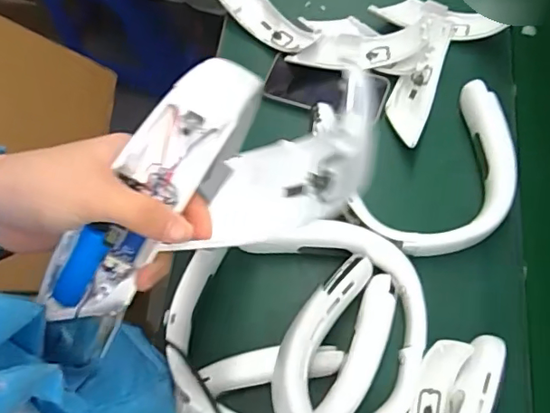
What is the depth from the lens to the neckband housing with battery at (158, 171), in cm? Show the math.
Edge pixels: (241, 66), (57, 321)
Real size parallel to the image plane ≈ 18.7 cm
Size in the image = √((241 - 57)² + (321 - 66)²) = 314 px
Focal length ≈ 530 px
Distance = focal length × real size / size in the image = 530 × 18.7 / 314 = 31.6 cm
